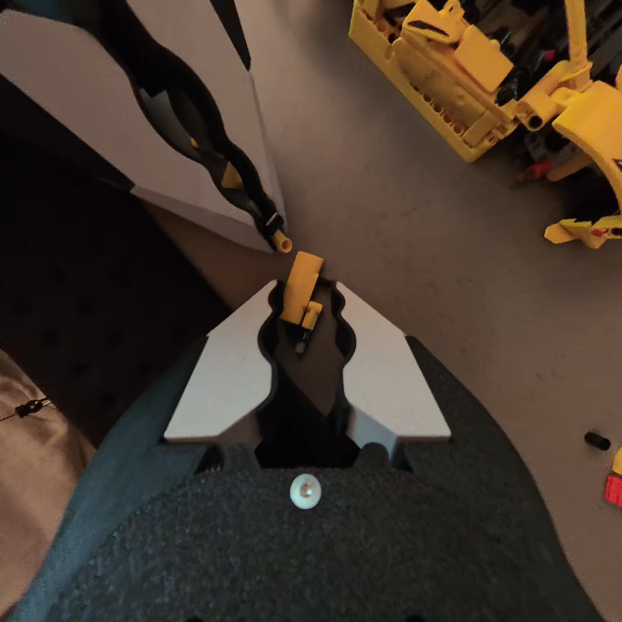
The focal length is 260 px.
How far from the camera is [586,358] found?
15.7cm

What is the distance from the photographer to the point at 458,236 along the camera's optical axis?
0.155 metres

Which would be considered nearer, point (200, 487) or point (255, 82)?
point (200, 487)

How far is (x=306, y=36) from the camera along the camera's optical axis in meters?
0.151

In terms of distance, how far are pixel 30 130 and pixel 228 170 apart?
8.7 centimetres

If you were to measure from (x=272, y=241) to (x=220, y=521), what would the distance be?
11.3 cm

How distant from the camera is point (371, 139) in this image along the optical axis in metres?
0.153

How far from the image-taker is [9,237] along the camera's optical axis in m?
0.132

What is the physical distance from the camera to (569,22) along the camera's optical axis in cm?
9.8

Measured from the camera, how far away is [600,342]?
157 millimetres

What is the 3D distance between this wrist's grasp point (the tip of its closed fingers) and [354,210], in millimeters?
52

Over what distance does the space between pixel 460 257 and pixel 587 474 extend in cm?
15.4

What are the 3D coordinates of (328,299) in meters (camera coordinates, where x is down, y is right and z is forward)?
(-0.007, 0.010, 0.155)

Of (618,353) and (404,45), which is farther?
(618,353)

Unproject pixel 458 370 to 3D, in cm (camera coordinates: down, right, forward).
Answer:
(3.6, 8.9, 15.7)

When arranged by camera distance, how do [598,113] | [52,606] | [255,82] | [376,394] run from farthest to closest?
[255,82]
[598,113]
[376,394]
[52,606]

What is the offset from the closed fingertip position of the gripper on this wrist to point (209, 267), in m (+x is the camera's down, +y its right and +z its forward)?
(-0.011, -0.059, 0.001)

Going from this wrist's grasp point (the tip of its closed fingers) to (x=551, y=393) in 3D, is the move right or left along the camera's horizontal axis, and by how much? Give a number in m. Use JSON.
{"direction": "right", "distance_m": 0.146}

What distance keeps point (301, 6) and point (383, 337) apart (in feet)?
0.641

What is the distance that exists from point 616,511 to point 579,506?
24mm

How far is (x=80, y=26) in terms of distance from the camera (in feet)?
0.283

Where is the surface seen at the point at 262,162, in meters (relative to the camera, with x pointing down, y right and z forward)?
(-0.063, -0.021, 0.110)

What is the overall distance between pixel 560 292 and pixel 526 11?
0.147 m

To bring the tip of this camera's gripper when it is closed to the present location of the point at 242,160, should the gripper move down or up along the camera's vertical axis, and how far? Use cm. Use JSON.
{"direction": "up", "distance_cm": 4.8}

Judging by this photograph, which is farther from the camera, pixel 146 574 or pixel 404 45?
pixel 404 45

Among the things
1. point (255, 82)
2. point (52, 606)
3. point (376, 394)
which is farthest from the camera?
point (255, 82)

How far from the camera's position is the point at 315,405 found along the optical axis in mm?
157
